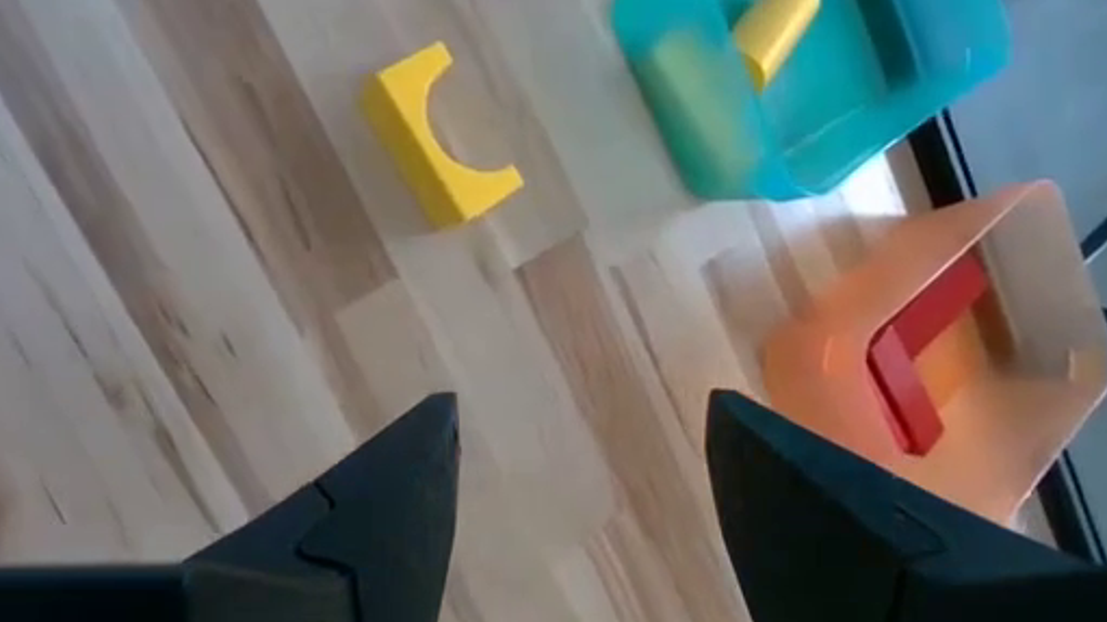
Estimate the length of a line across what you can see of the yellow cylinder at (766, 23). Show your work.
Actual span ≈ 2.8 cm
Endpoints: (748, 10), (795, 44)
Apparent span = √((795 − 748)² + (44 − 10)²) = 58 px
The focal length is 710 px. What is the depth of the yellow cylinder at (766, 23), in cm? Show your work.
Depth = focal length × actual span / apparent span = 710 × 2.8 / 58 = 34.3 cm
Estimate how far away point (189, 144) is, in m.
0.241
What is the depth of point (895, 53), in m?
0.401
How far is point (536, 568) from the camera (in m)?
0.294
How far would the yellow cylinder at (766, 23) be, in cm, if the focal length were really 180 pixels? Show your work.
Depth = focal length × actual span / apparent span = 180 × 2.8 / 58 = 8.7 cm
